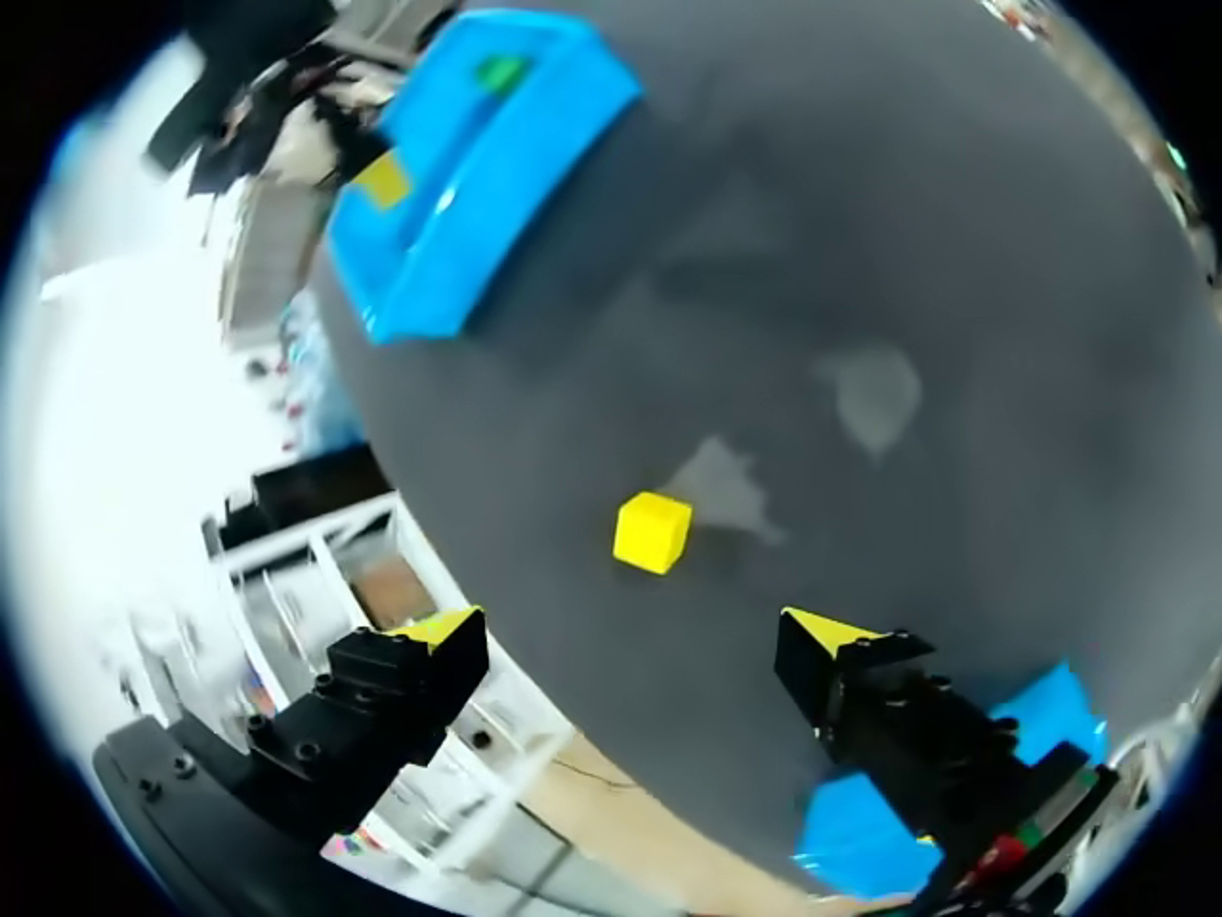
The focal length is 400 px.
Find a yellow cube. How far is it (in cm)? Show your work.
Pixel: (652, 532)
Opposite edges: (639, 567), (662, 496)
Apparent span = √((662 − 639)² + (567 − 496)²) = 75 px
True span ≈ 4.0 cm
Depth = focal length × true span ÷ apparent span = 400 × 4.0 ÷ 75 = 21.3 cm
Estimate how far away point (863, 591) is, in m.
0.184
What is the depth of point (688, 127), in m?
0.167
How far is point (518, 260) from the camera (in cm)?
23.7
